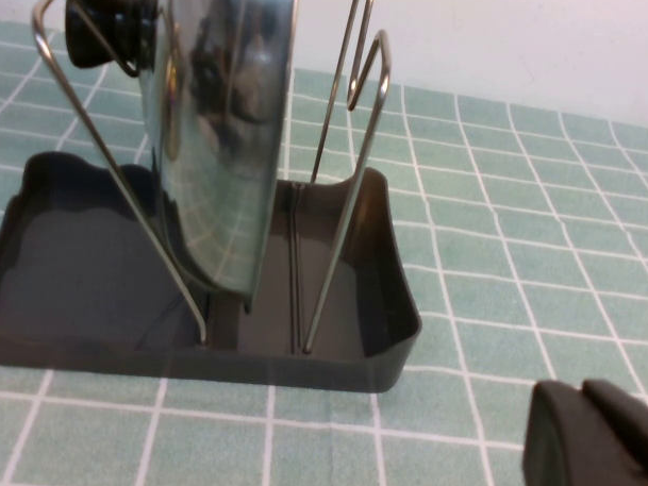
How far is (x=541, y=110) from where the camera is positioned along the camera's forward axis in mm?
634

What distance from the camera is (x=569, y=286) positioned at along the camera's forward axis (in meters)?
0.43

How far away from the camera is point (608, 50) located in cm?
60.5

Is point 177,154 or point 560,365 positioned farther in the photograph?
point 560,365

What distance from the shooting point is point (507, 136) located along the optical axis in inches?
22.85

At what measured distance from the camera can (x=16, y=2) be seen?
0.53m

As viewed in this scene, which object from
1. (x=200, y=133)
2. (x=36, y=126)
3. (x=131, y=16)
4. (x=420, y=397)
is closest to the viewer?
(x=200, y=133)

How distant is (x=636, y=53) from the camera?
61.0 centimetres

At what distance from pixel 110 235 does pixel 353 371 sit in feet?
0.53

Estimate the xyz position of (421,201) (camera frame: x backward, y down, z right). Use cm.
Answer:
(-47.3, -3.0, 7.2)

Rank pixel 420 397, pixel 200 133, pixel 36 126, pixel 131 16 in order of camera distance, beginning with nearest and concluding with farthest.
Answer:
pixel 200 133, pixel 131 16, pixel 420 397, pixel 36 126

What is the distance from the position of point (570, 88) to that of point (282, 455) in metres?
0.49

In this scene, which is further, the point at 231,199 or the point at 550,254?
the point at 550,254

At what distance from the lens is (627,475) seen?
0.08 m

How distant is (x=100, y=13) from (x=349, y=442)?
0.22m

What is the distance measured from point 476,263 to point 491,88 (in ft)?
0.85

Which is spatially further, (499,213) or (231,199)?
(499,213)

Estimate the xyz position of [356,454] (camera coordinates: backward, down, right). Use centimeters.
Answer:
(-29.9, 9.8, 1.5)

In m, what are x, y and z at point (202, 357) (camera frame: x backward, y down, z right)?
(-0.300, 0.054, -0.057)

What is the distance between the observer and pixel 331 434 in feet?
1.00

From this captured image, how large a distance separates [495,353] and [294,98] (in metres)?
0.28

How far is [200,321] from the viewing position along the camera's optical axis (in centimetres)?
29.3

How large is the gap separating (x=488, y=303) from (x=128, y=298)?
0.21 meters
